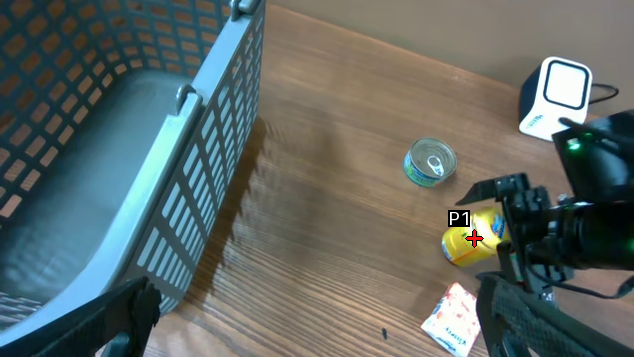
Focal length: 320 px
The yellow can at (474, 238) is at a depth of 0.392 meters.
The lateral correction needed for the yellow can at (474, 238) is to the right.
